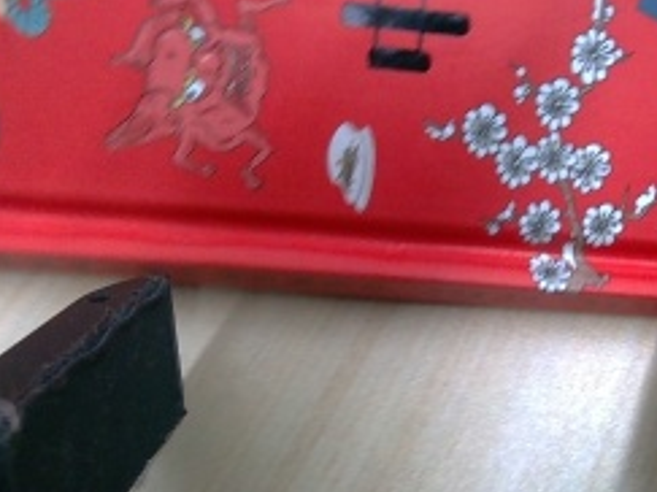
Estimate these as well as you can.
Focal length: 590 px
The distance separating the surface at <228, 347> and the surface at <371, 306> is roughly 2.5 centimetres.
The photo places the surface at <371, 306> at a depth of 10.2 centimetres.
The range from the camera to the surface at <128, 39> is 9.2 centimetres.
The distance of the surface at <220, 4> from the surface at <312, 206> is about 3.3 centimetres.
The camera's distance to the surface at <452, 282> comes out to 8.5 centimetres.
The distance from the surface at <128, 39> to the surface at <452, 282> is 6.1 centimetres.
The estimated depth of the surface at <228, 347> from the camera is 10.1 centimetres.
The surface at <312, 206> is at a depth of 8.9 centimetres.
